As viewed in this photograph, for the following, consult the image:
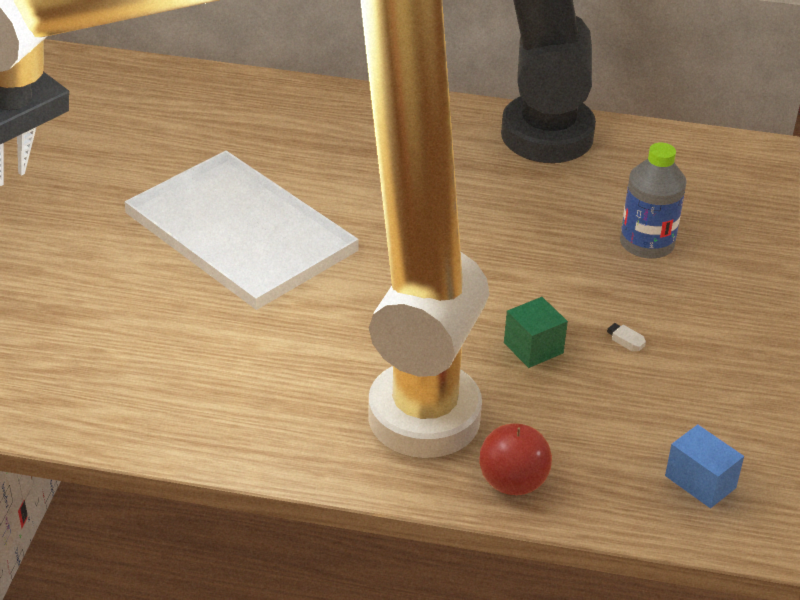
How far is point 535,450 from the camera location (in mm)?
1491

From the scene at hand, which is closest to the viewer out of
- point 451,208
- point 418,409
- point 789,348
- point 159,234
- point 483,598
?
point 451,208

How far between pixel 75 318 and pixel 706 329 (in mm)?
703

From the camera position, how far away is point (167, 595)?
2520 millimetres

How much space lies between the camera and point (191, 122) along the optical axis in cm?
200.4

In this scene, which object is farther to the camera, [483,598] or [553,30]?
[483,598]

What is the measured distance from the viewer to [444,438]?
60.75 inches

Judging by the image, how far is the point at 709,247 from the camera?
183.5cm

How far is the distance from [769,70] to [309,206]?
721 mm

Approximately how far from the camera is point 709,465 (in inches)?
59.11

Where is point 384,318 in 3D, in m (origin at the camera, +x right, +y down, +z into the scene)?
(-0.015, 0.018, 1.467)

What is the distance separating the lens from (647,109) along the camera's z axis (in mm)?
2223

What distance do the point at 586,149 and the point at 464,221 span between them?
0.215 m

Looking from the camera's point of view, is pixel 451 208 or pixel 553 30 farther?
pixel 553 30

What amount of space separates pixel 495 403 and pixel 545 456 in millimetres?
140

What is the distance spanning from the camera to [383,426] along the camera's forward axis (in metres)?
1.554

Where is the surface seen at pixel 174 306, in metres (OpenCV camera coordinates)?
(-0.253, 0.007, 1.728)
